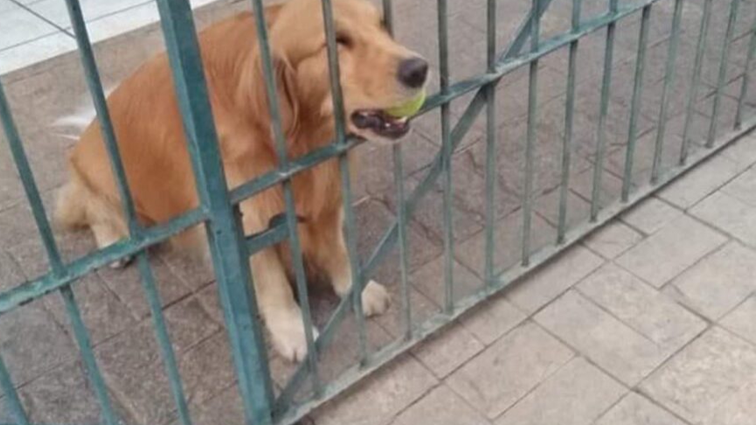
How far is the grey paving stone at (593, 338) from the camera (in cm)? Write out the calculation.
Endpoints: (550, 304), (651, 371)
Real size ≈ 33.7 cm
Size in the image = √((651 - 550)² + (371 - 304)²) = 121 px
Focal length ≈ 880 px
Depth = focal length × real size / size in the image = 880 × 33.7 / 121 = 245.1 cm
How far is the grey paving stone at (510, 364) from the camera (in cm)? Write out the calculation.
Endpoints: (467, 401), (551, 336)
Real size ≈ 28.5 cm
Size in the image = √((551 - 467)² + (401 - 336)²) = 106 px
Depth = focal length × real size / size in the image = 880 × 28.5 / 106 = 236.6 cm
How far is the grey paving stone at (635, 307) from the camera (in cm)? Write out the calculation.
Endpoints: (592, 275), (690, 340)
Real size ≈ 33.7 cm
Size in the image = √((690 - 592)² + (340 - 275)²) = 118 px
Depth = focal length × real size / size in the image = 880 × 33.7 / 118 = 251.3 cm
